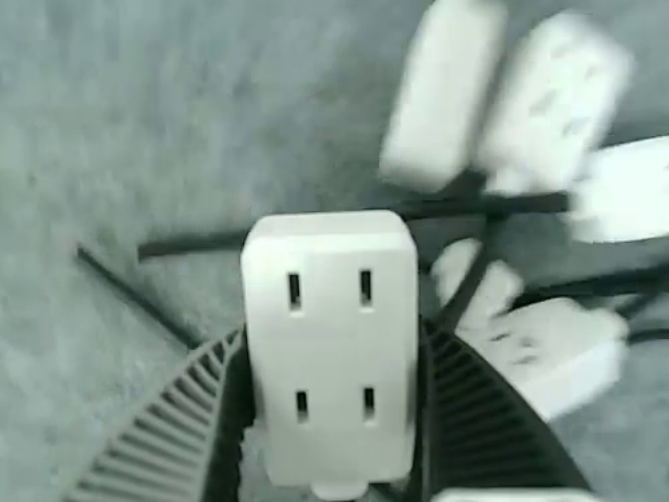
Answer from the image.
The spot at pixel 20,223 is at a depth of 17.2 centimeters.
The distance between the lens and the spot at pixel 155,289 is 18.0 centimeters.
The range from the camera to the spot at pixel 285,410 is 11.0 centimeters.
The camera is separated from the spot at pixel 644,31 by 20.2 centimeters.
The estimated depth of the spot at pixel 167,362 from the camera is 18.2 centimeters.
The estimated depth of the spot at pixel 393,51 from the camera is 18.7 centimeters.
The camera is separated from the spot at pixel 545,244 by 20.2 centimeters.
